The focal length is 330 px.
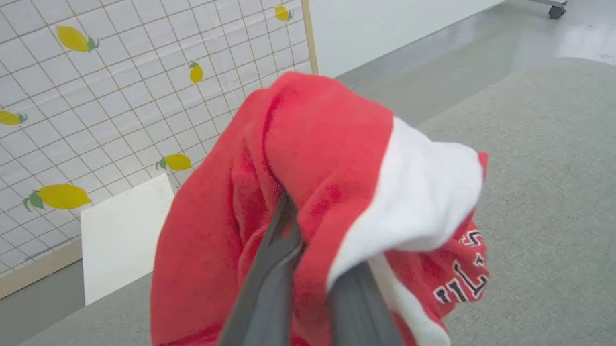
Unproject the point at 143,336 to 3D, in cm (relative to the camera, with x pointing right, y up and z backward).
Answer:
(-16.8, -16.6, -32.3)

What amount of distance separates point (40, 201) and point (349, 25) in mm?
1001

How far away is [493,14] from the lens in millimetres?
1457

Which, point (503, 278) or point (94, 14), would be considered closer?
point (503, 278)

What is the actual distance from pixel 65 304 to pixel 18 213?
25.2cm

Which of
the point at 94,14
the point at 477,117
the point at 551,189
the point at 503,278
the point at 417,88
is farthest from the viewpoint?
the point at 417,88

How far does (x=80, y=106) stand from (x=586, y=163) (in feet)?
2.764

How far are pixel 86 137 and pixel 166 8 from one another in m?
0.322

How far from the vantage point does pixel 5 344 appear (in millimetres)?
712

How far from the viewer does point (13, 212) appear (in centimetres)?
68.8

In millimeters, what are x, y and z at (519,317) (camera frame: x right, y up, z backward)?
(183, -125, -284)

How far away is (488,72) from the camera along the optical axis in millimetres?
1183

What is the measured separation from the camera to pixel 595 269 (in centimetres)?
30.3

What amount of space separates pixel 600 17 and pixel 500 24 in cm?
38.7

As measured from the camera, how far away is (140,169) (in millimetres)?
793

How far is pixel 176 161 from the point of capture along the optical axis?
2.732 ft

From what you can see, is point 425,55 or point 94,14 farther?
point 425,55

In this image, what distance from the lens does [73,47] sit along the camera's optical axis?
0.578m

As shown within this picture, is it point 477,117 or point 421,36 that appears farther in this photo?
point 421,36

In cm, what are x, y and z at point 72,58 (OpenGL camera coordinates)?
(-44.2, 21.5, -58.8)

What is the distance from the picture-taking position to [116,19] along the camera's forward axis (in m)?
0.590

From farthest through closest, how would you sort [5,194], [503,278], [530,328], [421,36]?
1. [421,36]
2. [5,194]
3. [503,278]
4. [530,328]

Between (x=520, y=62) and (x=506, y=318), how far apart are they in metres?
1.208
